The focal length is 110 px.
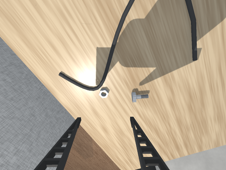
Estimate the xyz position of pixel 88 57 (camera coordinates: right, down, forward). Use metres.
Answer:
(-0.043, -0.048, 0.184)

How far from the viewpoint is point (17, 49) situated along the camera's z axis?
0.18 metres

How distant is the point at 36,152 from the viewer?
0.45m

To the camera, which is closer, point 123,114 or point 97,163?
point 123,114

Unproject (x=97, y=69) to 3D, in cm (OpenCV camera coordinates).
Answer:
(-2.8, -2.7, 19.4)

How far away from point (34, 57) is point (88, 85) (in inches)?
4.00

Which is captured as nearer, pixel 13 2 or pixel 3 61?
pixel 13 2

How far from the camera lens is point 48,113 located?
1.906 feet

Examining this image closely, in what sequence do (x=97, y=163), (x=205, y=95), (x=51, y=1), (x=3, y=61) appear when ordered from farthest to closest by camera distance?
1. (x=97, y=163)
2. (x=3, y=61)
3. (x=205, y=95)
4. (x=51, y=1)

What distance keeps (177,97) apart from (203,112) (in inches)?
2.87

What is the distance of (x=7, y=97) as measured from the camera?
0.44 meters

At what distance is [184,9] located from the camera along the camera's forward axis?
15.3cm

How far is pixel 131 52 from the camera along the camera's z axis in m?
0.18

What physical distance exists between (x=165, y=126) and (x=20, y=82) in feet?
2.09

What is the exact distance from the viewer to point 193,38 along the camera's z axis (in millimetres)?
164

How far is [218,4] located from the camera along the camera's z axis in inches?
5.92

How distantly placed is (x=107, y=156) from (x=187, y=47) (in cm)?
173.7

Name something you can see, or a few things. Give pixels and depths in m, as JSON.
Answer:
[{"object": "nut", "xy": [102, 95], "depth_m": 0.212}, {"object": "bolt", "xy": [138, 96], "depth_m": 0.202}]
